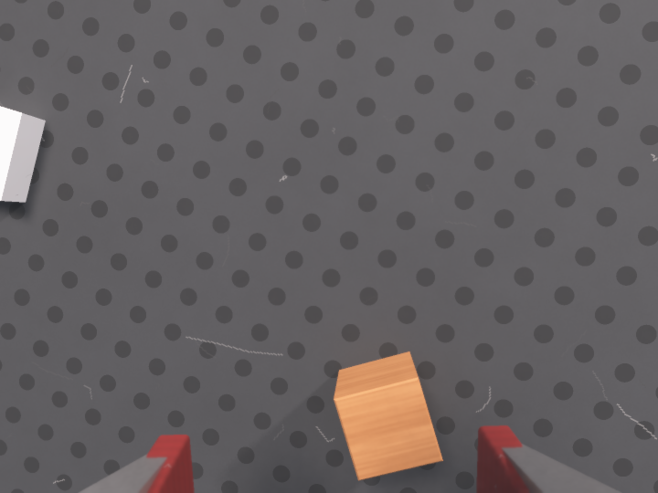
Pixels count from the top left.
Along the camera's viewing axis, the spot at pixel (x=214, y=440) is 16.1 centimeters out.
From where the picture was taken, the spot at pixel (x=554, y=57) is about 14.2 centimeters away.
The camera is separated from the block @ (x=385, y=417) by 12.7 centimeters.
